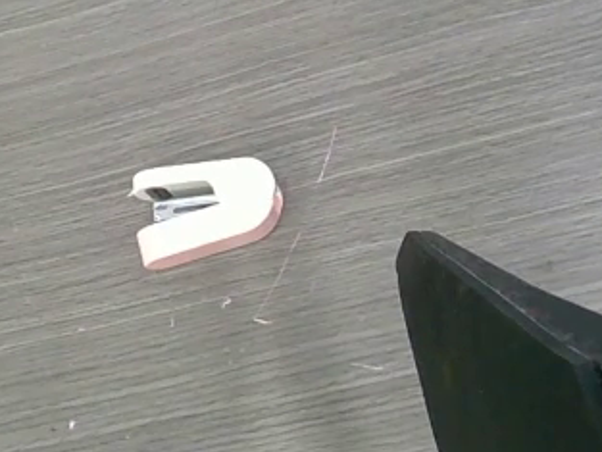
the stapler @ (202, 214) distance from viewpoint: 12.8 in.
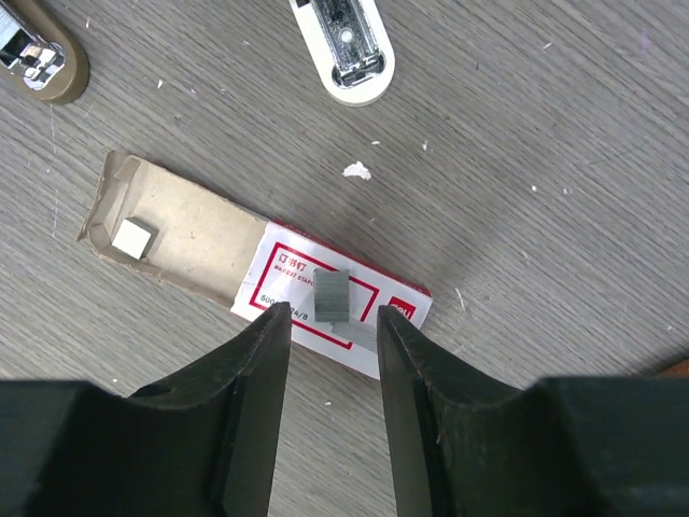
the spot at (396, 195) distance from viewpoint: 6.4 in.
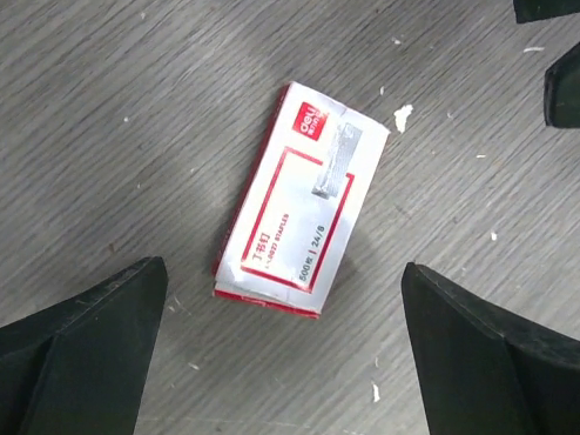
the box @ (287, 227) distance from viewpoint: 6.0 in.
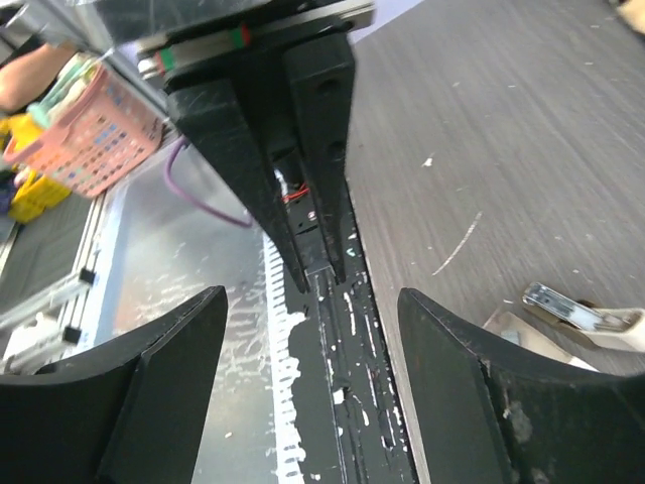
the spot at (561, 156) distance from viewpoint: 14.7 in.
